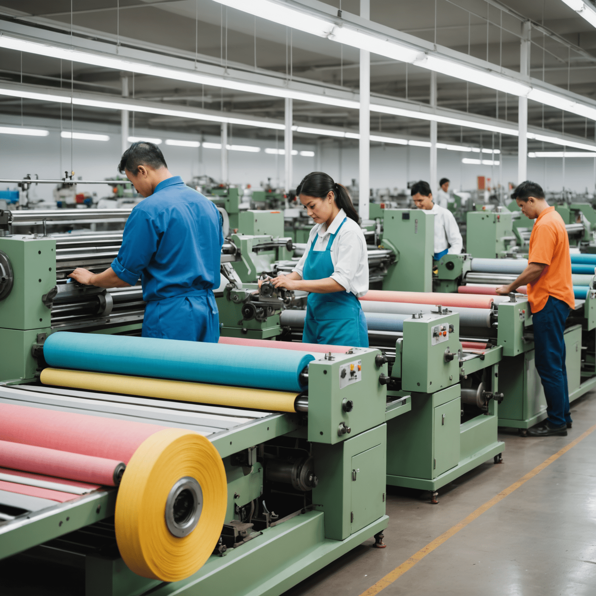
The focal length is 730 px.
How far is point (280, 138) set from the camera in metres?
21.2

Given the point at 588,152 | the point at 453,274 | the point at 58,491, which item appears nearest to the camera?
the point at 58,491

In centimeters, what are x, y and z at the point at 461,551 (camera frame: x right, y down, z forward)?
(70, 108, 310)

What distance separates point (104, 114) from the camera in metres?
16.8

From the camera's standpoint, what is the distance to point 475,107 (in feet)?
59.2

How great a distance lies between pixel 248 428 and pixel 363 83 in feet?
19.6

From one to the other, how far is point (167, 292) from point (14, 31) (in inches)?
177

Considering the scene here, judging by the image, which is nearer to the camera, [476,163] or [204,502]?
[204,502]

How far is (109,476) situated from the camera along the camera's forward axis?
182 centimetres

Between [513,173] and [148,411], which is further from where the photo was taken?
[513,173]

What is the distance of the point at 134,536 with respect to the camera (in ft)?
5.87

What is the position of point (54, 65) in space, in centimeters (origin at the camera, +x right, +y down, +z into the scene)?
(-421, -401, 1257)

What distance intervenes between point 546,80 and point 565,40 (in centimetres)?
270

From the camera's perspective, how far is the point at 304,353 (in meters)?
2.58

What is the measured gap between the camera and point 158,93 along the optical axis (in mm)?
15547

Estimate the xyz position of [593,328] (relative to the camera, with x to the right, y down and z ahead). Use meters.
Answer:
(2.22, 0.23, 5.47)

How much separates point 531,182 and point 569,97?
16.9 feet

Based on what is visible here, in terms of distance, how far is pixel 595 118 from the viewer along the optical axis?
11414mm

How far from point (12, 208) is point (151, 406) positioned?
8.65 meters

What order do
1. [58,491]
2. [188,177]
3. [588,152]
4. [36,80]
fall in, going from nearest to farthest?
1. [58,491]
2. [36,80]
3. [588,152]
4. [188,177]

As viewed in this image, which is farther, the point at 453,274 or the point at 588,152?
the point at 588,152

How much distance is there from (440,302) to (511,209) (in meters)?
7.13

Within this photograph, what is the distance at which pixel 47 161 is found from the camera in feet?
51.6
